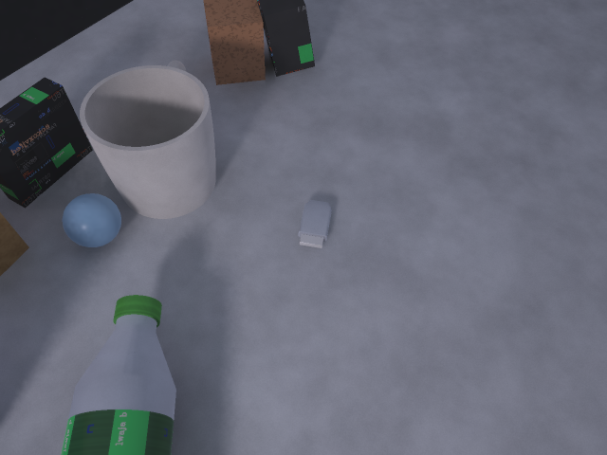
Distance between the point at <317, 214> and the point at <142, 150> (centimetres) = 14.9
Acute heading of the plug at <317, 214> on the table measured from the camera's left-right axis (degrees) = 80
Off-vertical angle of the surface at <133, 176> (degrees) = 2
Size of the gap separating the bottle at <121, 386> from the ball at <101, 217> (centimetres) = 6.5
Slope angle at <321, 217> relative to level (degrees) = 0
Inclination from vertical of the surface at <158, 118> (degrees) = 4
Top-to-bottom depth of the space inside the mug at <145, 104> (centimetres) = 8.6
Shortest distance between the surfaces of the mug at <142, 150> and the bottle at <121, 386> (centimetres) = 9.0
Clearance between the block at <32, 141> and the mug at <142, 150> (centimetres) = 3.9
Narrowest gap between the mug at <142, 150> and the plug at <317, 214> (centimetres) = 8.3
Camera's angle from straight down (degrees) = 35
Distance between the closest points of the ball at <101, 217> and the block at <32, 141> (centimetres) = 5.4
